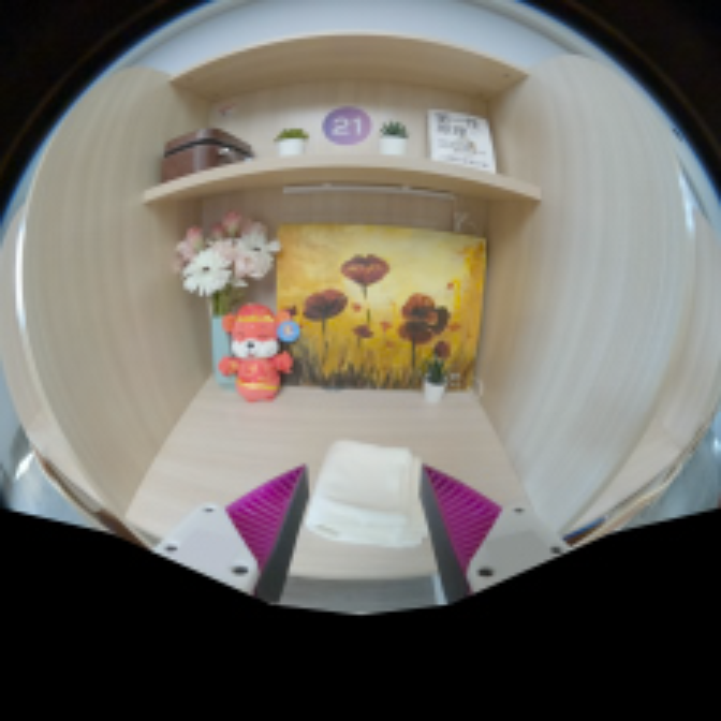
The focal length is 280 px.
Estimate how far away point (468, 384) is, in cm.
69.9
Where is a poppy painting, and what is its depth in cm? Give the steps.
Location: (374, 304)
Endpoints: (381, 226), (381, 387)
Size in pixels = 387 − 226 = 161 px
Actual size ≈ 38.4 cm
Depth = focal length × actual size ÷ size in pixels = 280 × 38.4 ÷ 161 = 66.8 cm
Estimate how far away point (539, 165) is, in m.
0.320
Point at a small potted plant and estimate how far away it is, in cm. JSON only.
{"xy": [291, 140], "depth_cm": 38.3}
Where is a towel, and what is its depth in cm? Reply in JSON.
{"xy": [365, 494], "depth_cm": 39.8}
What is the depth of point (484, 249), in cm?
58.7
